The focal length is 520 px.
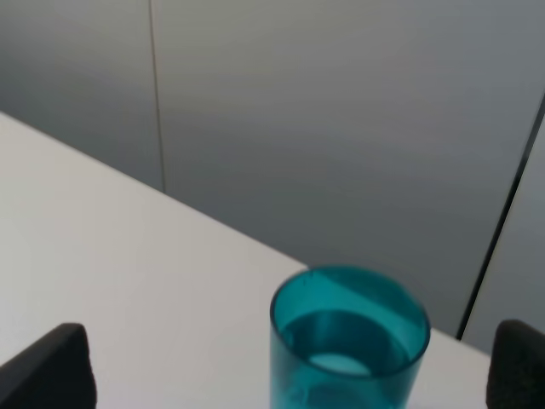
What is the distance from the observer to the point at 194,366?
0.334 metres

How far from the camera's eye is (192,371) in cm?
33.1

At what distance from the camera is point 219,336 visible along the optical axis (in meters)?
0.357

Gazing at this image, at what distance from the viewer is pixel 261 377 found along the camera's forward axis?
33.2cm

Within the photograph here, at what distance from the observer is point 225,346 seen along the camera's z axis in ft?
1.152

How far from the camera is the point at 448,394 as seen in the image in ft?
1.094

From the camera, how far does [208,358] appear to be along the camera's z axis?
0.341m

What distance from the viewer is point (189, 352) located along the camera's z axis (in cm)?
34.4
